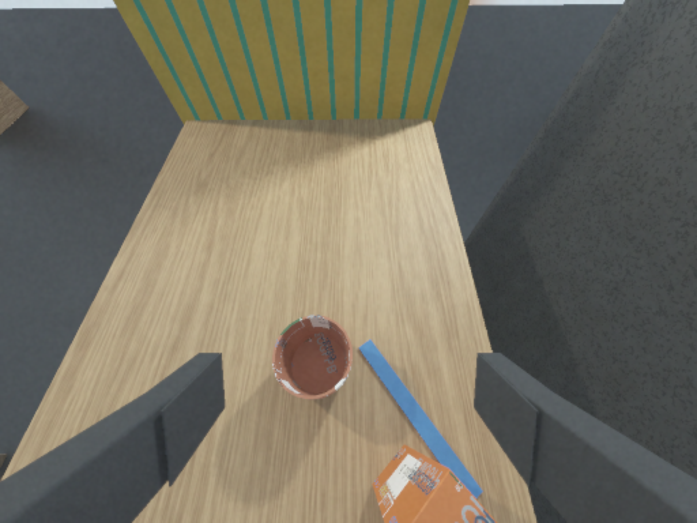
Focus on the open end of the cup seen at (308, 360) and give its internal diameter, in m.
about 0.080 m
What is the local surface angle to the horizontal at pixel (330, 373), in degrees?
about 0°
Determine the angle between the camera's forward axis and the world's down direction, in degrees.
about 30°
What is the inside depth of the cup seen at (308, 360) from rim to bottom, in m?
about 0.062 m
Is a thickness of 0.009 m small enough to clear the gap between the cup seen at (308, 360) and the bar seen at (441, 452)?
yes
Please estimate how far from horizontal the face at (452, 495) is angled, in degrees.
about 0°
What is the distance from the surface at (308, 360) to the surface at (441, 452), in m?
about 0.183 m
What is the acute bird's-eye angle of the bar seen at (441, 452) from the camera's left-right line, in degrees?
about 55°
